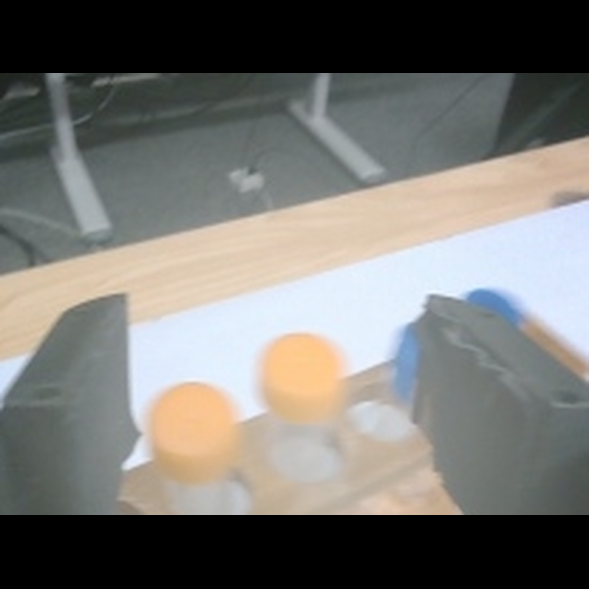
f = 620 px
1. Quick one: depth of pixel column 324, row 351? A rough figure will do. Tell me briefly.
The depth of pixel column 324, row 351 is 15 cm.
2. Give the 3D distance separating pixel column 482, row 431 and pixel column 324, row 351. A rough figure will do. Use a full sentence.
The actual distance between pixel column 482, row 431 and pixel column 324, row 351 is close to 7 cm.
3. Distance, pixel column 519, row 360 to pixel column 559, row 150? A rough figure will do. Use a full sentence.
Pixel column 559, row 150 lies at a distance from pixel column 519, row 360 of about 54 cm.
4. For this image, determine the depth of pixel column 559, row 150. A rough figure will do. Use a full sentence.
The photo places pixel column 559, row 150 at a depth of 57 cm.
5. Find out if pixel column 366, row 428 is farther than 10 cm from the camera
Yes
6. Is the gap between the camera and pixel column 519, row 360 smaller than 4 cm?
No
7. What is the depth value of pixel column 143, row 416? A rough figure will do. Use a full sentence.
Pixel column 143, row 416 has a depth from the camera of 28 cm.
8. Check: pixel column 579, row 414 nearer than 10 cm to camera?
Yes
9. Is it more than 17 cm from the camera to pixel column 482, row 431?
No
